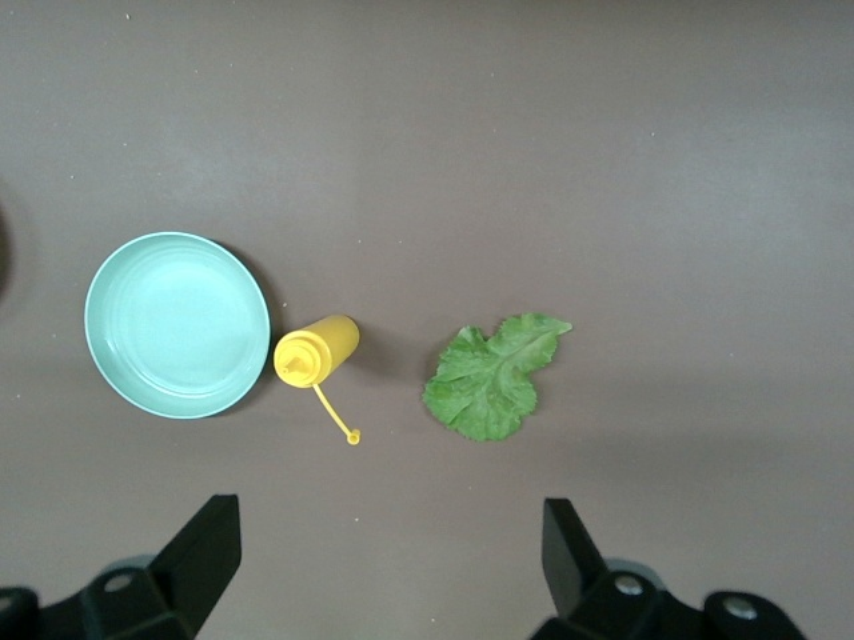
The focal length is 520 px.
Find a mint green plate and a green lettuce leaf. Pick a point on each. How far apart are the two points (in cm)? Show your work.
Mint green plate: at (176, 307), depth ≈ 55.4 cm
Green lettuce leaf: at (482, 392), depth ≈ 54.8 cm
Difference across the image ≈ 34.1 cm
Depth difference = 55.4 − 54.8 = 0.6 cm
Distance = √(difference across the image² + depth difference²) = √(34.1² + 0.6²) = 34.1 cm
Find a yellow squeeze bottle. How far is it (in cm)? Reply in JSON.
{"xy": [310, 352], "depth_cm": 40.6}
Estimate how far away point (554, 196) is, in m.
0.528
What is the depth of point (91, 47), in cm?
52.6
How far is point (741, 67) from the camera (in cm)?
50.3
